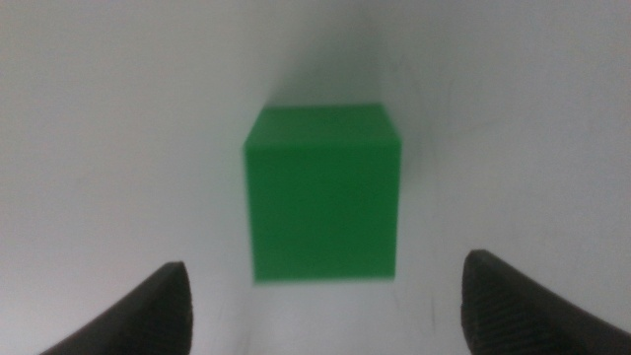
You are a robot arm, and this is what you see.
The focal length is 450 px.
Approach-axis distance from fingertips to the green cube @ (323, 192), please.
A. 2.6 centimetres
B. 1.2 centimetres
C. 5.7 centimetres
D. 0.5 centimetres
A. 2.6 centimetres
